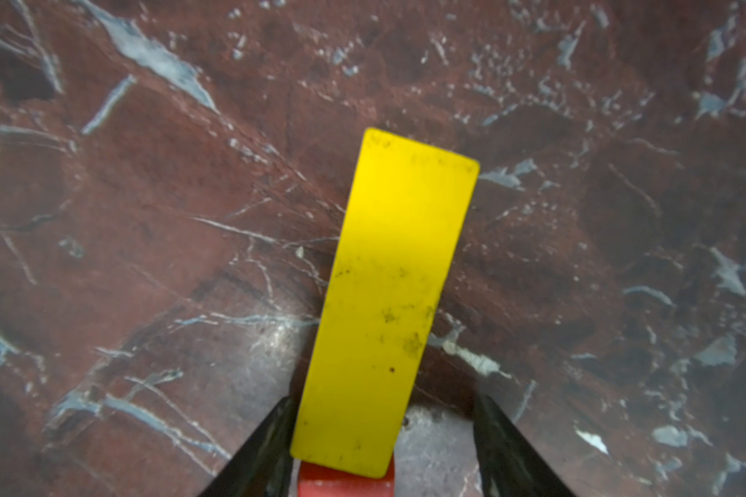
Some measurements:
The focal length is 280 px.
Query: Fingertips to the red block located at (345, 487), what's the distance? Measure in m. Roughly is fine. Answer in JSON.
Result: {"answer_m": 0.02}
